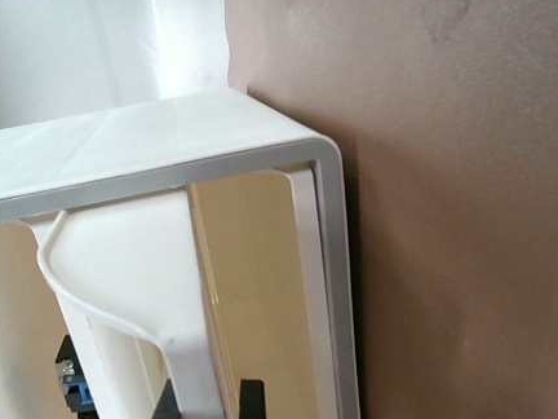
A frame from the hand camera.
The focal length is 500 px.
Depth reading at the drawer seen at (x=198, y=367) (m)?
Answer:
Around 0.137 m.
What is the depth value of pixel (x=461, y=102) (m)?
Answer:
Around 0.161 m.
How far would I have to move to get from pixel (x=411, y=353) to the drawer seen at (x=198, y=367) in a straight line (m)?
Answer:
Just about 0.125 m.
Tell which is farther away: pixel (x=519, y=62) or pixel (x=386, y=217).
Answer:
Pixel (x=386, y=217) is the more distant one.
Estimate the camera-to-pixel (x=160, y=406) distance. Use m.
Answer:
Around 0.137 m.
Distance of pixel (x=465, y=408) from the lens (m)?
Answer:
That's 0.185 m.
